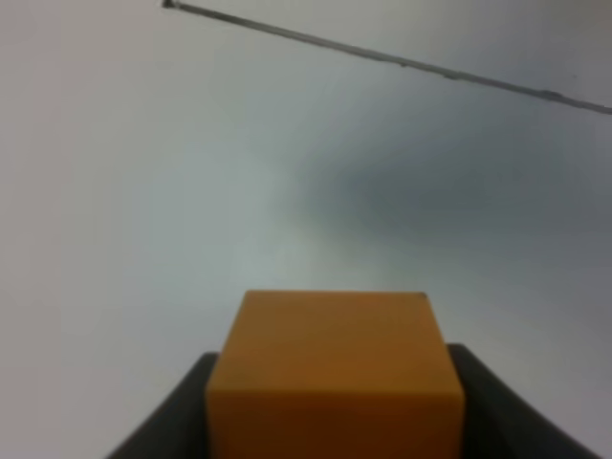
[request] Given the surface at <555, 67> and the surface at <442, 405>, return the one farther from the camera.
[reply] The surface at <555, 67>.
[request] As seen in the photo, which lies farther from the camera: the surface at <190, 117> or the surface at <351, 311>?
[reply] The surface at <190, 117>.
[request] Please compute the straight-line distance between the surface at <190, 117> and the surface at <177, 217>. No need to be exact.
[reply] 0.04 m.
